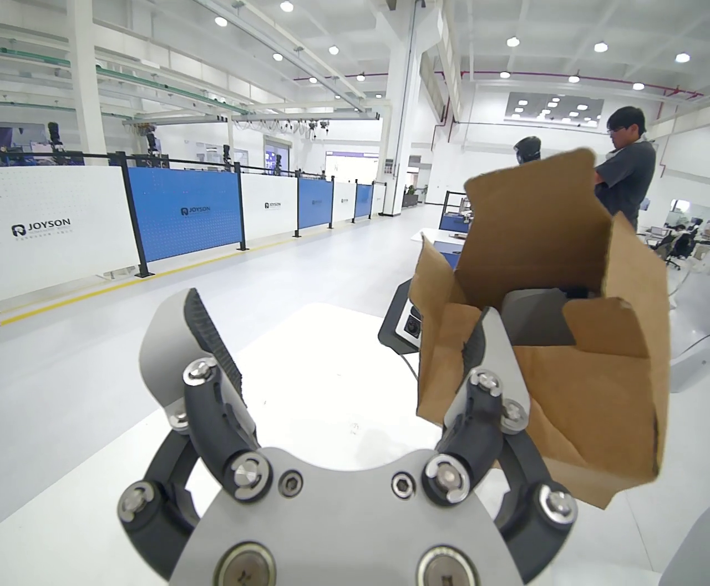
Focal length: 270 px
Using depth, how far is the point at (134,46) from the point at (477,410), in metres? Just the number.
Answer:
7.004
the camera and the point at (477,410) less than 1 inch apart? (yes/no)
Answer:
No.
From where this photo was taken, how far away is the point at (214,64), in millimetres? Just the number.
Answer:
4986
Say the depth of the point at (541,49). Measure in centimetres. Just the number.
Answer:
499.1
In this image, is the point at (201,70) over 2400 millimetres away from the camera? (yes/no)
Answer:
Yes.
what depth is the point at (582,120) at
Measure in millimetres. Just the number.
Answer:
5758
